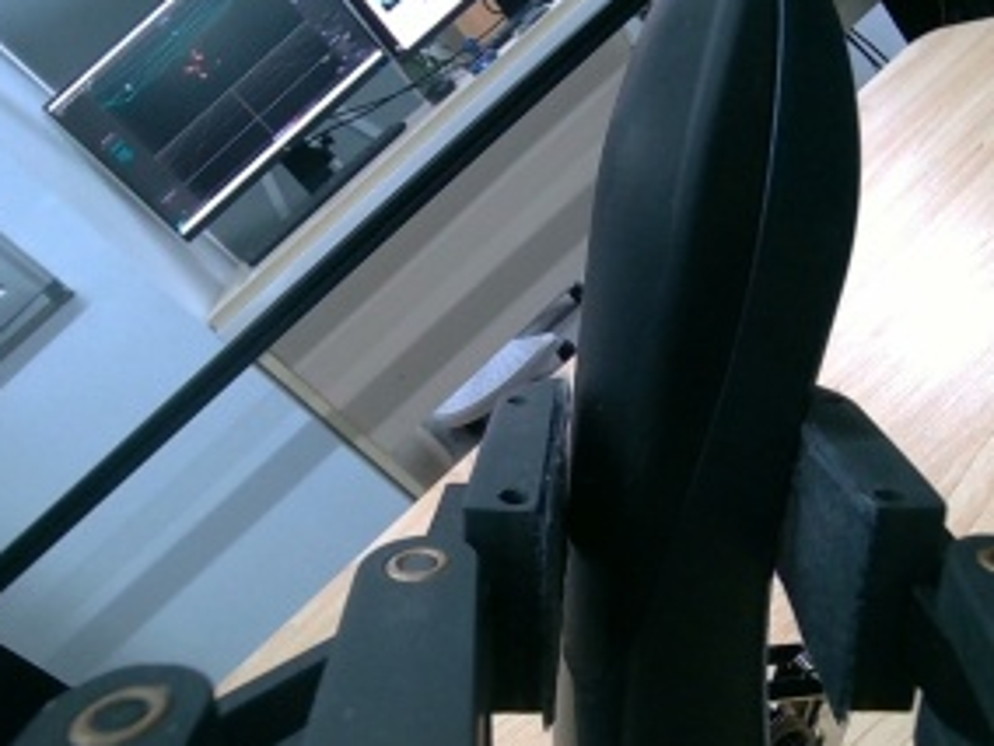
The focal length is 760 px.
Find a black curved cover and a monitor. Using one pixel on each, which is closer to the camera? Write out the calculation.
Black curved cover: at (729, 173), depth ≈ 7.7 cm
Monitor: at (250, 54), depth ≈ 166.3 cm
Depths: 7.7 < 166.3
Closer to the camera: black curved cover
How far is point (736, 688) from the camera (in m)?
0.09
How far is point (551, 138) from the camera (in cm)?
153.7
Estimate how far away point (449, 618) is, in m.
0.07
